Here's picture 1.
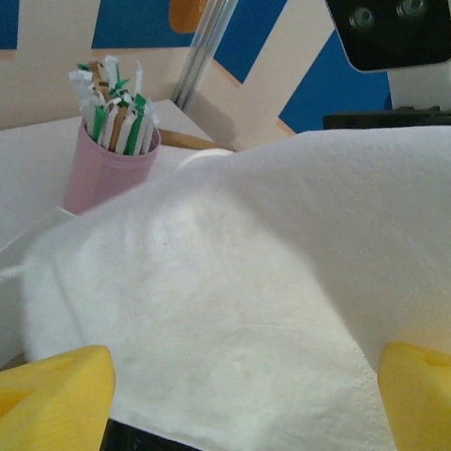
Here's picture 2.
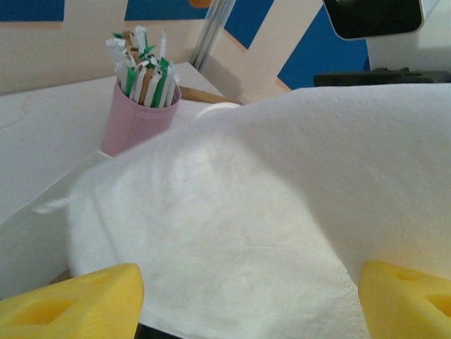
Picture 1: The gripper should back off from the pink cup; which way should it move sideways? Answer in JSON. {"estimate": "right"}
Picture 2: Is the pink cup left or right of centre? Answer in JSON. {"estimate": "left"}
